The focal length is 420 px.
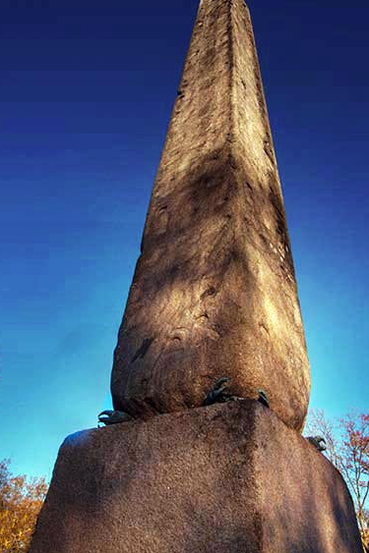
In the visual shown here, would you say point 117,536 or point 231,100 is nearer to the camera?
point 117,536

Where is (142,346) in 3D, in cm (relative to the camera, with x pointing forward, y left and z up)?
(182, 18, -30)

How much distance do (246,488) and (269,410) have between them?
0.87 feet

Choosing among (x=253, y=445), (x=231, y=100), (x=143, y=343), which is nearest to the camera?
(x=253, y=445)

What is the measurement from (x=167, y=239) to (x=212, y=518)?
1387mm

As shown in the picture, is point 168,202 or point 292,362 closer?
point 292,362

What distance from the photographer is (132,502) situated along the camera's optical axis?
134 cm

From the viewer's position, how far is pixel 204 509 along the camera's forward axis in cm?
118

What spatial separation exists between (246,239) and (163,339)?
596mm

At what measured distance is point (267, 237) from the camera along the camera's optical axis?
7.21 ft

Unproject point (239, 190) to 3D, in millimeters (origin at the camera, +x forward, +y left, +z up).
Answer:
(2118, -280, 441)

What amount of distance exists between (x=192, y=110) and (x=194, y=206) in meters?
1.08

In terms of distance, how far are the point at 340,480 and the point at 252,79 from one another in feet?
9.32

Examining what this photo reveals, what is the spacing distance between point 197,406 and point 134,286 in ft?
2.87

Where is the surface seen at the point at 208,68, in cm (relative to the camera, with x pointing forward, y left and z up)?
(314, -18, 158)

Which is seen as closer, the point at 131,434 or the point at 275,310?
the point at 131,434

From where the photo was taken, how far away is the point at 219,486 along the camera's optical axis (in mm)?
1186

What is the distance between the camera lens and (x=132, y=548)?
127cm

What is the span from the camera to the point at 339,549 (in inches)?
62.4

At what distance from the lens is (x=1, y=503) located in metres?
16.7

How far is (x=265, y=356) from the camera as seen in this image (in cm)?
162

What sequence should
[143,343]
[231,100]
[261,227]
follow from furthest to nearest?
1. [231,100]
2. [261,227]
3. [143,343]

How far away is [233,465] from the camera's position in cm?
119
